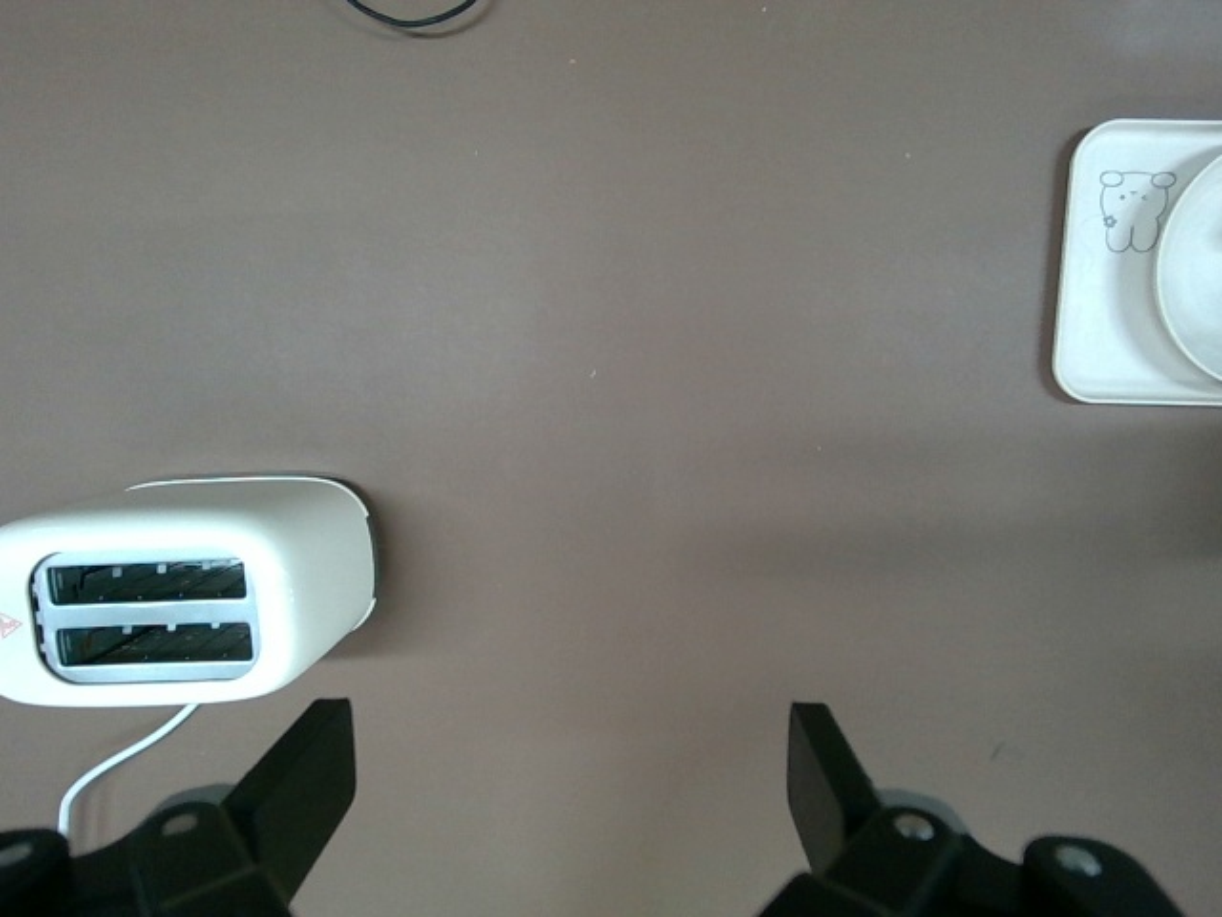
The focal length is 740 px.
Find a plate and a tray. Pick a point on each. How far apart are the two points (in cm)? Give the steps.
Plate: pixel (1190, 253), depth ≈ 59.4 cm
Tray: pixel (1117, 354), depth ≈ 60.2 cm
Difference in the image plane ≈ 9.7 cm
Depth difference = 60.2 − 59.4 = 0.8 cm
Straight-line distance = √(difference in the image plane² + depth difference²) = √(9.7² + 0.8²) = 9.7 cm
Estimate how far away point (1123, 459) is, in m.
0.614
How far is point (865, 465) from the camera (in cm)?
61.5
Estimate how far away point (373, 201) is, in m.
0.592
